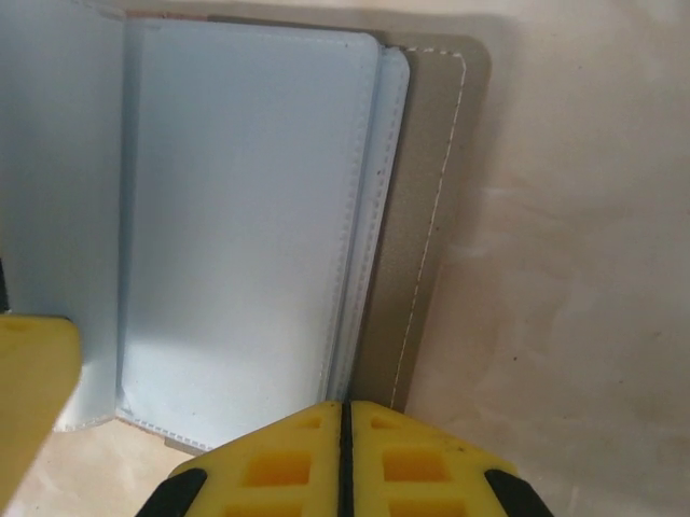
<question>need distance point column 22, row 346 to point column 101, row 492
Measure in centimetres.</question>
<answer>7.6cm</answer>
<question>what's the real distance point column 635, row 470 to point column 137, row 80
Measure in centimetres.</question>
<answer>13.0cm</answer>
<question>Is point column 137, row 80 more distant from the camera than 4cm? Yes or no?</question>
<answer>yes</answer>
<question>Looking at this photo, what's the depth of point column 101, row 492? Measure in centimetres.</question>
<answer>12.5cm</answer>
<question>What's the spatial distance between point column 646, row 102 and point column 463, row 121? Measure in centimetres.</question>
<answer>3.1cm</answer>
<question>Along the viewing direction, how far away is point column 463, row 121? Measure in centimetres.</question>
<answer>8.2cm</answer>
